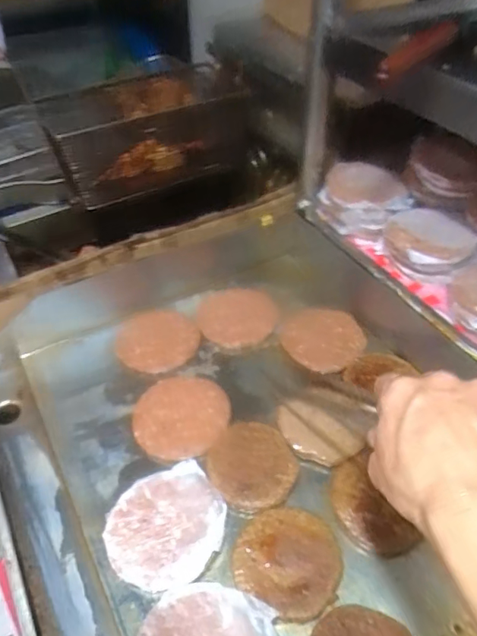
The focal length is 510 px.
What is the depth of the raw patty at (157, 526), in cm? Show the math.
Edge pixels: (112, 569), (219, 492)
True size ~ 12.2 cm
Apparent size = sqrt((219 - 112)**2 + (569 - 492)**2) = 132 px
Depth = focal length * true size / apparent size = 510 * 12.2 / 132 = 47.1 cm
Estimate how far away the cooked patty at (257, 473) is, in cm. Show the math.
Edge pixels: (226, 429), (281, 503)
True size ~ 9.5 cm
Apparent size = sqrt((281 - 226)**2 + (503 - 429)**2) = 92 px
Depth = focal length * true size / apparent size = 510 * 9.5 / 92 = 52.7 cm
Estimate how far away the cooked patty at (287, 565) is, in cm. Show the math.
Edge pixels: (287, 506), (287, 621)
True size ~ 10.2 cm
Apparent size = 621 - 506 = 115 px
Depth = focal length * true size / apparent size = 510 * 10.2 / 115 = 45.2 cm
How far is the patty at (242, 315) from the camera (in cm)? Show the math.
Edge pixels: (194, 317), (279, 317)
True size ~ 11.2 cm
Apparent size = 279 - 194 = 85 px
Depth = focal length * true size / apparent size = 510 * 11.2 / 85 = 67.2 cm
